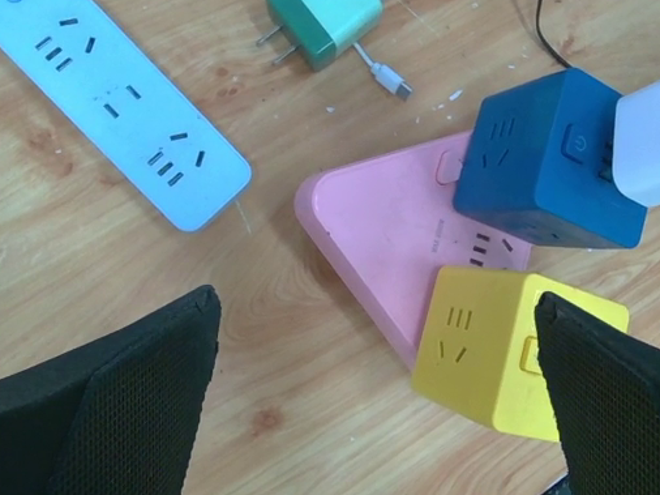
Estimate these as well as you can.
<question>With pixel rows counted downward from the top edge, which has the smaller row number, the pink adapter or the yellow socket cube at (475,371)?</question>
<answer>the pink adapter</answer>
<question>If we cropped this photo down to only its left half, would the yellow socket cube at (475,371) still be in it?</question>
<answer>no</answer>
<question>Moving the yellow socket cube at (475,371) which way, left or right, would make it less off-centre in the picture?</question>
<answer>left</answer>
